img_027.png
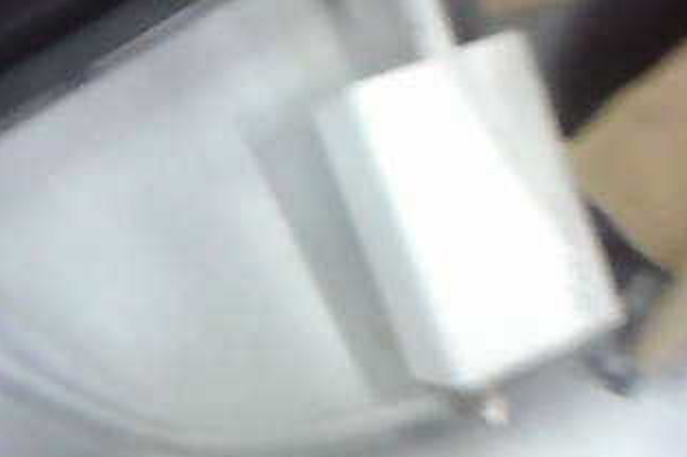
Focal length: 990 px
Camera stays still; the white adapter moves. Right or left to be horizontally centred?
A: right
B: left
B: left

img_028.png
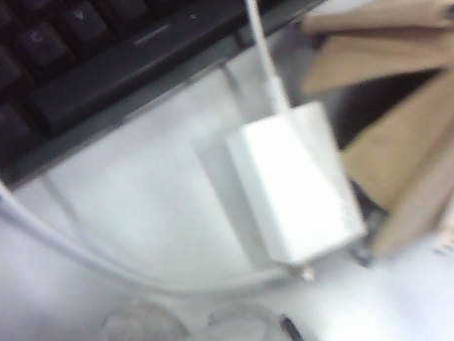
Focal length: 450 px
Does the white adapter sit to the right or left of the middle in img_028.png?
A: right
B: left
A: right

